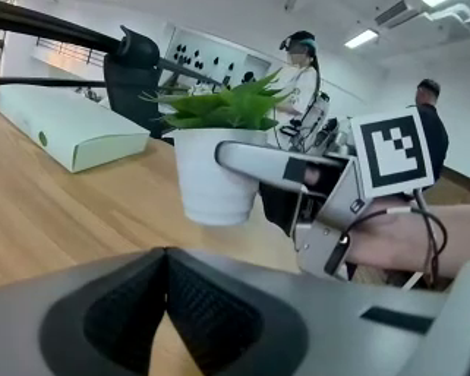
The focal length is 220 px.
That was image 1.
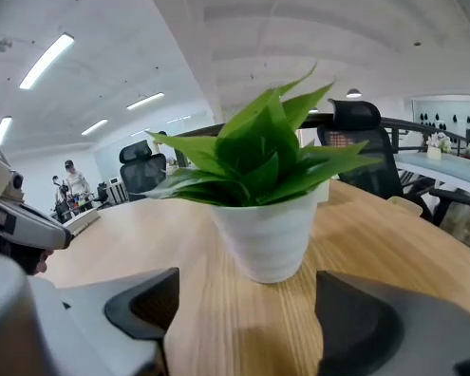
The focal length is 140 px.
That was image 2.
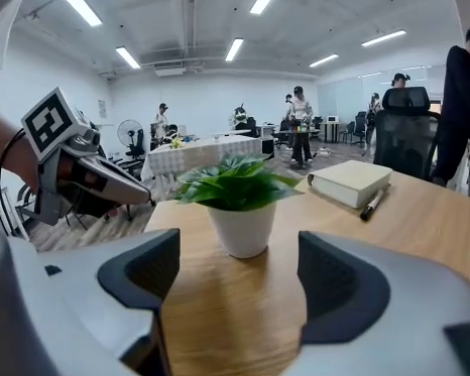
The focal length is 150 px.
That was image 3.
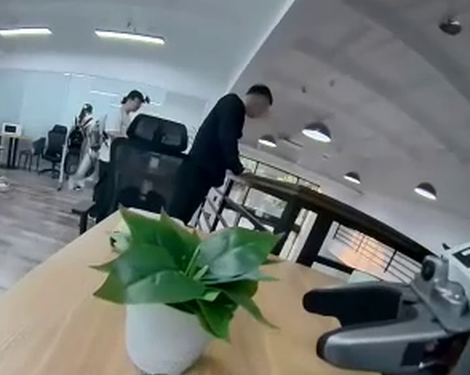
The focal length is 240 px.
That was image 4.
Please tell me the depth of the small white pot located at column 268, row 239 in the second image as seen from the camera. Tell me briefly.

It's about 0.3 ft away.

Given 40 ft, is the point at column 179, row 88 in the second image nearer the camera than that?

Yes.

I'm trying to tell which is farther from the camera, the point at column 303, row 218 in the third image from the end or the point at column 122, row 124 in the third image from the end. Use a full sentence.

The point at column 122, row 124 in the third image from the end is more distant.

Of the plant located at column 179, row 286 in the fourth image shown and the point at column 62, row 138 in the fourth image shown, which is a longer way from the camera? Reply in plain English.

The point at column 62, row 138 in the fourth image shown.

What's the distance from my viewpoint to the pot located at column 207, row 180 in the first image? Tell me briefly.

I'd say 0.8 ft.

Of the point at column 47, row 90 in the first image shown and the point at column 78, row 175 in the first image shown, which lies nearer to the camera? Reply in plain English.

the point at column 78, row 175 in the first image shown

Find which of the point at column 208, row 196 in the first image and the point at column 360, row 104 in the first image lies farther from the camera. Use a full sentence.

The point at column 360, row 104 in the first image, it's more distant.

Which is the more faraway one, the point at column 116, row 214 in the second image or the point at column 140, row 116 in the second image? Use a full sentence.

I'd go with the point at column 140, row 116 in the second image.

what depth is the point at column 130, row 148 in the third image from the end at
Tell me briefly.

About 4.0 ft.

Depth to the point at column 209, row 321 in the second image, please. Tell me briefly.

0.3 ft.

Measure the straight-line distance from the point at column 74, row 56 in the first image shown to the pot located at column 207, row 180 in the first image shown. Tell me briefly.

roughly 23.8 ft

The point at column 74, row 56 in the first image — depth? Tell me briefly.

Depth: 14.6 ft.

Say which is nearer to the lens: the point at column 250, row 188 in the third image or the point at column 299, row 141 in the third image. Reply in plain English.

The point at column 250, row 188 in the third image, I think.

